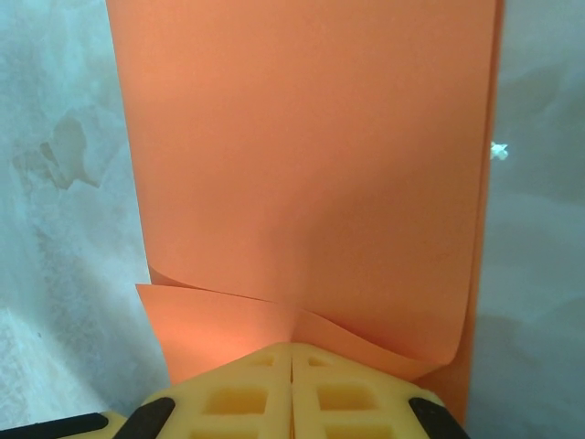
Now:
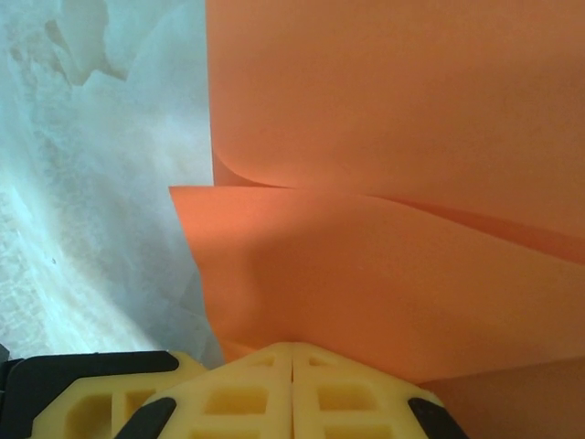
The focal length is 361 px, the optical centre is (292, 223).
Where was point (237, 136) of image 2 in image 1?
[175, 229]
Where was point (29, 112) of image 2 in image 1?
[24, 208]
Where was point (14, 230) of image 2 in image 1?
[3, 308]
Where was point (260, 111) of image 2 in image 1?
[189, 212]
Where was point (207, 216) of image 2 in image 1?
[159, 289]
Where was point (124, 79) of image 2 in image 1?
[98, 186]
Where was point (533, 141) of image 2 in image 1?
[340, 234]
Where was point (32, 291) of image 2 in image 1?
[18, 368]
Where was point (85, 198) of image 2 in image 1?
[67, 277]
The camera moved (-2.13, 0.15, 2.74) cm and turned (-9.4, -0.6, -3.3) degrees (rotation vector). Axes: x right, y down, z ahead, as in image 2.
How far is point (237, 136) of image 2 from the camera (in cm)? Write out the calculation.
Match in image 1: (175, 229)
Lens distortion: small
Without the rotation = (175, 229) rotated by (9.4, 0.6, 3.3) degrees = (179, 163)
Shift in x = 179 - 237 = -58 px
Pixels from centre = 179 - 292 = -113 px
Depth = (focal length * move right - pixels from centre * move ahead) / shift = (361 * (-2.13) - (-113) * 2.74) / (-58) = (-768.93 - (-309.62)) / (-58) = -459.31 / (-58) = 7.9 cm
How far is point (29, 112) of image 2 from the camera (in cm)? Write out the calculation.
Match in image 1: (24, 208)
Lens distortion: small
Without the rotation = (24, 208) rotated by (9.4, 0.6, 3.3) degrees = (27, 132)
Shift in y = 132 - 112 = 20 px
Pixels from centre = 132 - 223 = -91 px
Depth = (focal length * move down - pixels from centre * move ahead) / shift = (361 * 0.15 - (-91) * 2.74) / 20 = (54.15 - (-249.34)) / 20 = 303.49 / 20 = 15.2 cm
